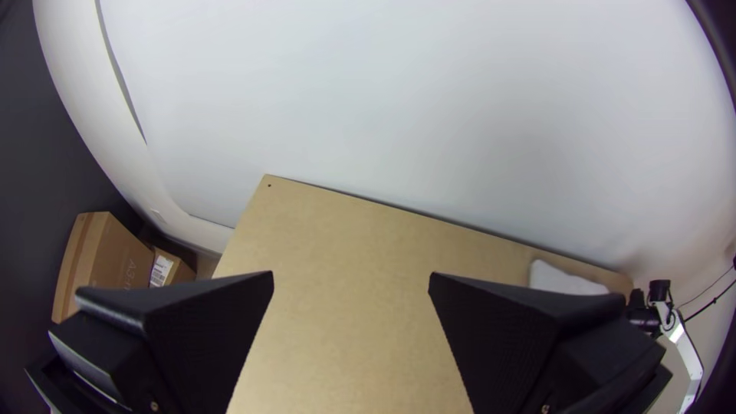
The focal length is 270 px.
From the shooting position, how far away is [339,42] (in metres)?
0.297

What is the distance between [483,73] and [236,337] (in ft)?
1.214

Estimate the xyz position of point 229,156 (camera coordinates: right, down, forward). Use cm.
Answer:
(-27.1, -11.9, 54.0)

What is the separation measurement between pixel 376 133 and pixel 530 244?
19.27 inches

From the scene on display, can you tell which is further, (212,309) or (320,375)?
(320,375)

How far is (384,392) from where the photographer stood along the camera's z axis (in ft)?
1.120

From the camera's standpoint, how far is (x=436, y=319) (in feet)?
1.366

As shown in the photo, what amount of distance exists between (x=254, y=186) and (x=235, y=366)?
59.1cm

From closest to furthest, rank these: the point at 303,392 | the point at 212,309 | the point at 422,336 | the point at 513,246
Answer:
the point at 212,309 → the point at 303,392 → the point at 422,336 → the point at 513,246

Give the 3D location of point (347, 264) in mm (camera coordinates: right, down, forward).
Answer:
(-6, 96, 458)

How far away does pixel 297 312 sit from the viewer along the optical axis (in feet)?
1.320

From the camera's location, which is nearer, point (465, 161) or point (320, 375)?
point (320, 375)

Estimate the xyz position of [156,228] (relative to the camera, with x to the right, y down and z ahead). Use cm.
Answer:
(-108.5, 10.5, 118.7)

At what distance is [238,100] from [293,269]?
0.312m

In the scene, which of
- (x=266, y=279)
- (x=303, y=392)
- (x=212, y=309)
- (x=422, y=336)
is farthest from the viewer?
(x=422, y=336)

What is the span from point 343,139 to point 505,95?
0.889ft

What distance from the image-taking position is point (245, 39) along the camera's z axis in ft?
1.004

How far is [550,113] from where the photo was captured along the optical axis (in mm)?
289

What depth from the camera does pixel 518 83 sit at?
0.275 metres

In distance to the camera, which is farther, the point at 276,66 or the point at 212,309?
the point at 276,66

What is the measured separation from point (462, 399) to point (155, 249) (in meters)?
1.378

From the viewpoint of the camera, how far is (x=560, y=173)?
368 mm

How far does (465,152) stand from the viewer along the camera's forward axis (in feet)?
1.315
